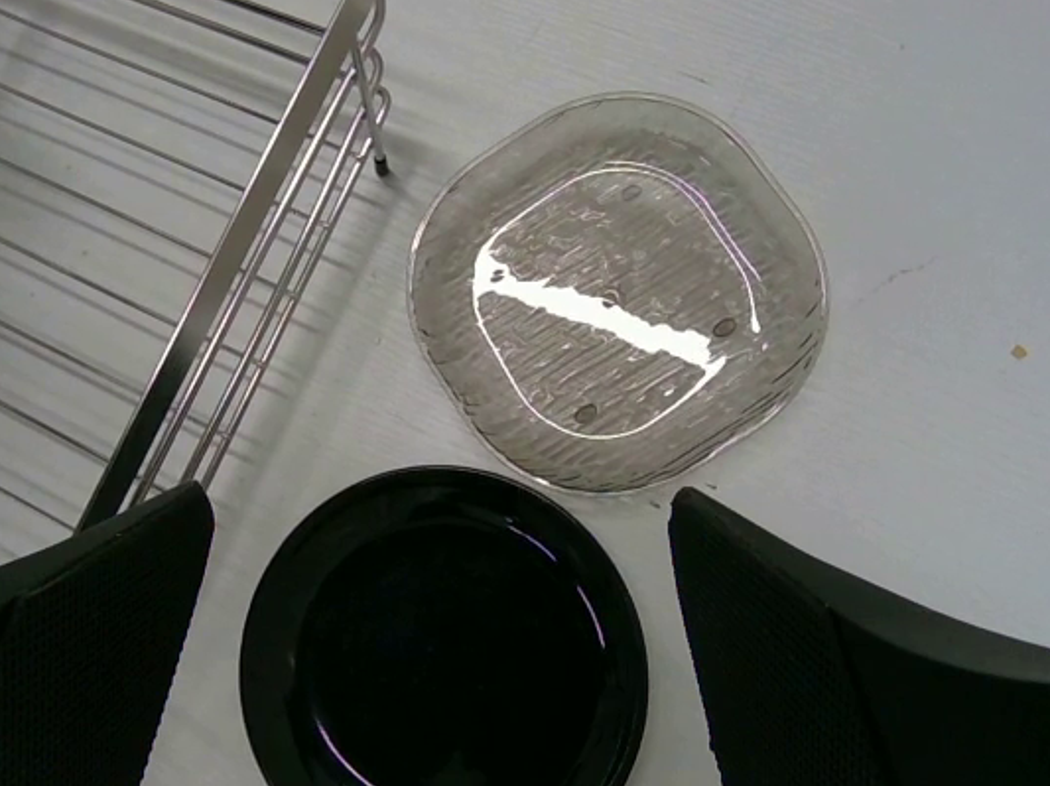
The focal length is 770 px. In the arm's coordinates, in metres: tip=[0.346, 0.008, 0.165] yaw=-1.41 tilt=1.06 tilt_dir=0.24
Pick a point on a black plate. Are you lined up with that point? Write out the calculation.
Black plate: pixel (442, 664)
Spot straight below the gripper: (506, 525)
Error right in the image ≈ -0.025 m
Error up in the image ≈ -0.052 m
Image right, in the arm's axes = (cos(yaw), sin(yaw)) = (cos(-1.41), sin(-1.41)) = (0.160, -0.987)
Image up, in the arm's axes = (-sin(yaw), cos(yaw)) = (0.987, 0.160)
Move = error right × image right + error up × image up = -0.025 × (0.160, -0.987) + (-0.052) × (0.987, 0.160) = (-0.055, 0.016) m
New position = tip + move = (0.346, 0.008) + (-0.055, 0.016) = (0.291, 0.024) m
Length of the move = √((-0.055)² + 0.016²) = 0.057 m
Lined up (within 0.02 m)? 0.057 ≥ 0.02, so no
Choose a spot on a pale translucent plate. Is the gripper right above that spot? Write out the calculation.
Pale translucent plate: pixel (617, 278)
Spot straight below the gripper: (506, 525)
Error right in the image ≈ 0.043 m
Error up in the image ≈ 0.096 m
Image right, in the arm's axes = (cos(yaw), sin(yaw)) = (cos(-1.41), sin(-1.41)) = (0.160, -0.987)
Image up, in the arm's axes = (-sin(yaw), cos(yaw)) = (0.987, 0.160)
Move = error right × image right + error up × image up = 0.043 × (0.160, -0.987) + 0.096 × (0.987, 0.160) = (0.102, -0.027) m
New position = tip + move = (0.346, 0.008) + (0.102, -0.027) = (0.448, -0.019) m
Length of the move = √(0.102² + (-0.027)²) = 0.106 m
Lined up (within 0.02 m)? 0.106 ≥ 0.02, so no
